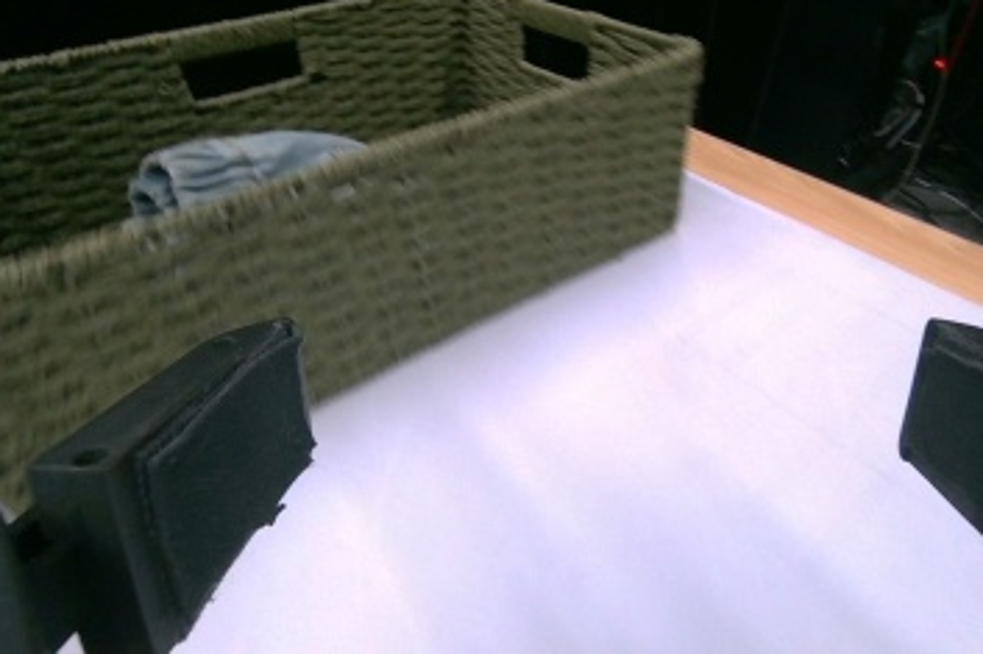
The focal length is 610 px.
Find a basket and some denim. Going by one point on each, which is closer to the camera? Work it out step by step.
Basket: pixel (510, 182), depth ≈ 30.6 cm
Denim: pixel (204, 168), depth ≈ 34.9 cm
Comparison: 30.6 < 34.9
Answer: basket
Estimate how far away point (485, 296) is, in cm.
33.5
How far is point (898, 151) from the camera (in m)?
1.692
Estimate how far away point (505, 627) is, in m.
0.220
